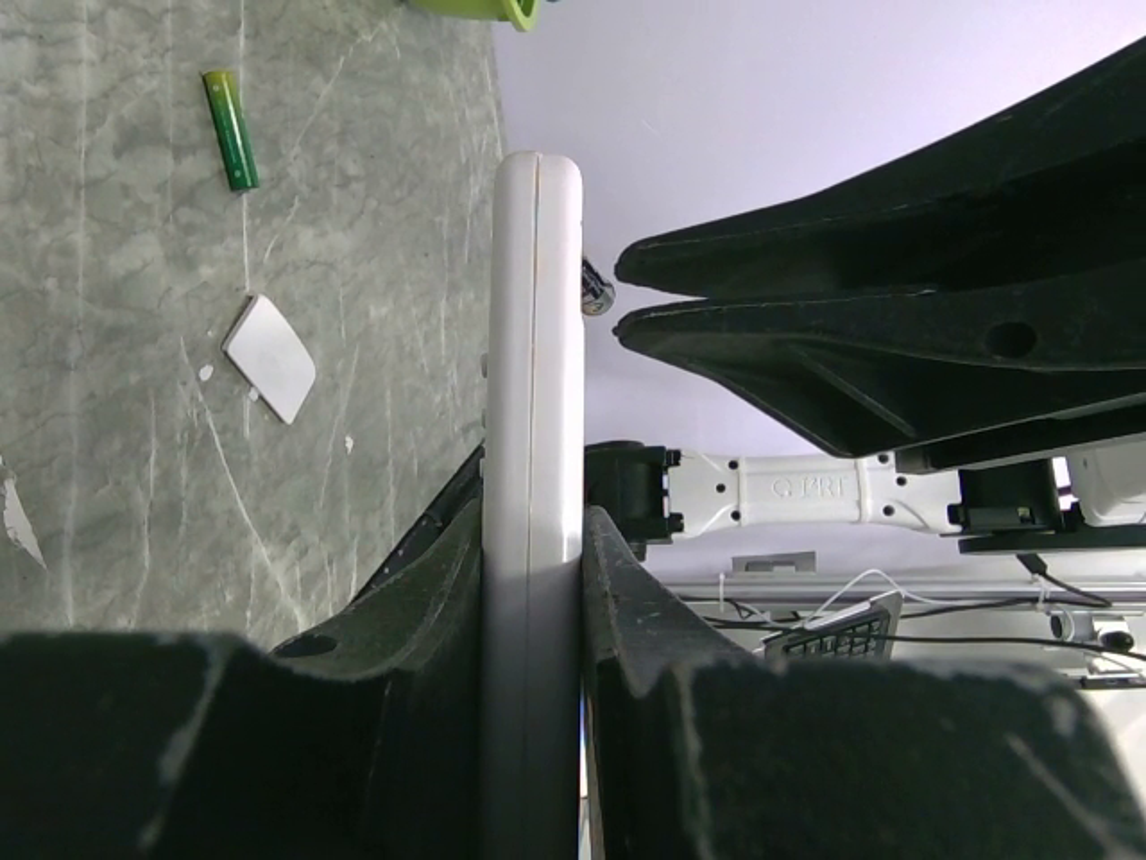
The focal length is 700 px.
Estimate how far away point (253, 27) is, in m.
0.298
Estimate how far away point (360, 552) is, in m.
0.366
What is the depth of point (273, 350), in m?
0.294
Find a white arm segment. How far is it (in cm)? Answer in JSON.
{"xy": [718, 493], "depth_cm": 49.7}
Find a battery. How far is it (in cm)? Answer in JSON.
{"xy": [221, 81], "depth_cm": 26.5}
